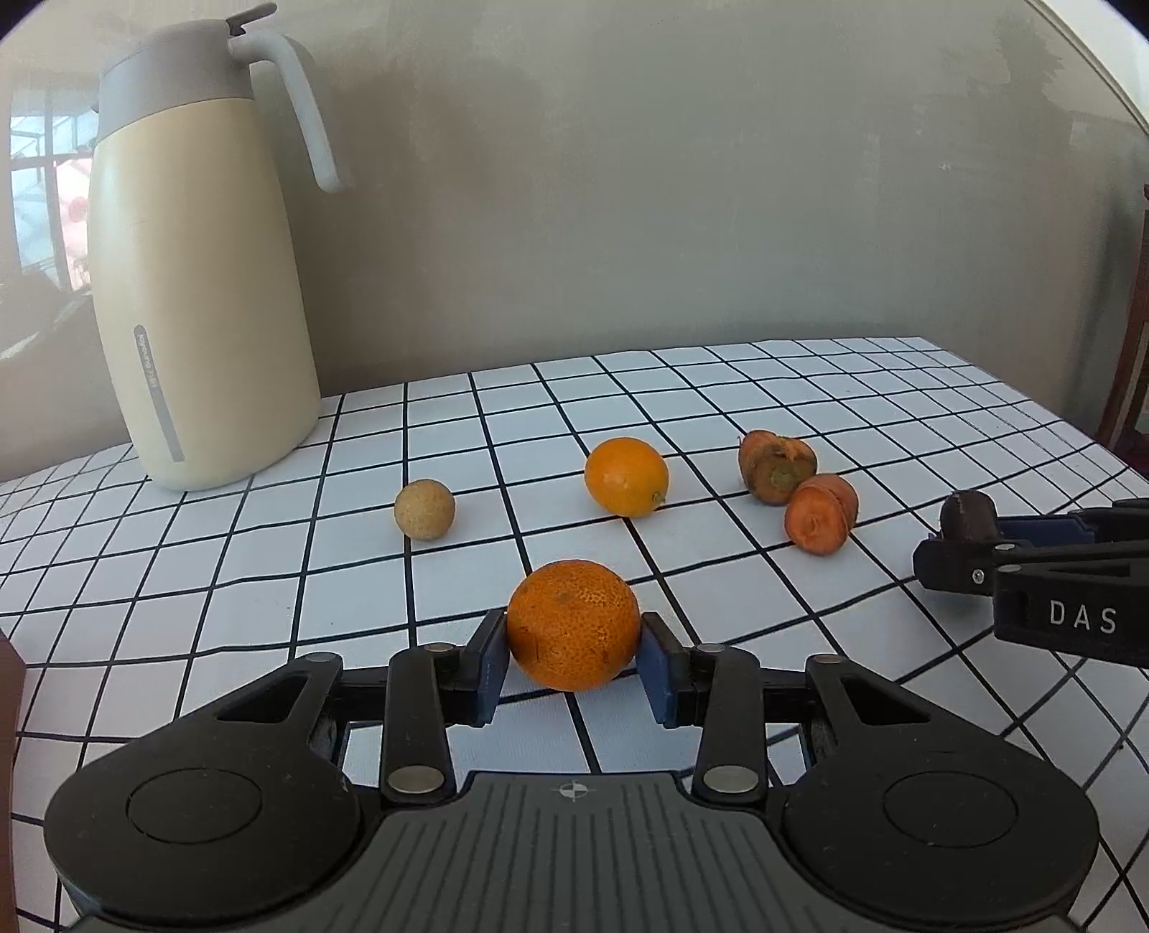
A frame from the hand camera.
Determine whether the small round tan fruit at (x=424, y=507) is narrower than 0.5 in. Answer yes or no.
No

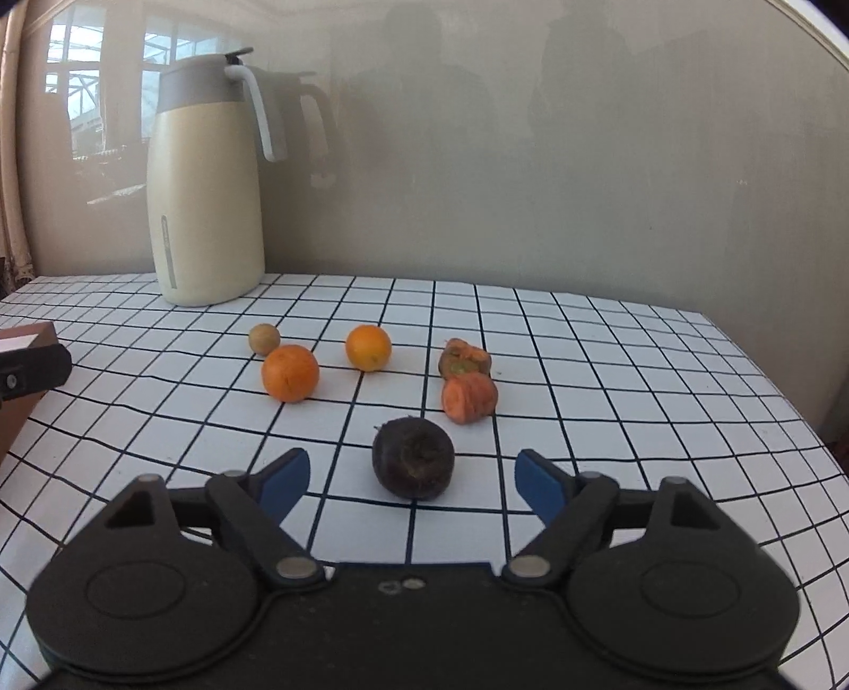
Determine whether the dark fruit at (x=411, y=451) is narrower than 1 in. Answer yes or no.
No

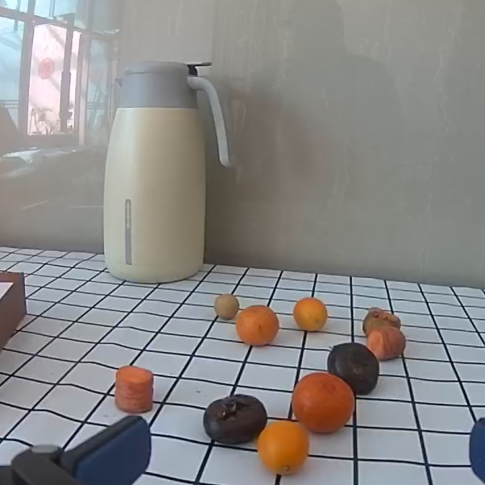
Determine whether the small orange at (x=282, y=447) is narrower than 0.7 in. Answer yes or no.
No

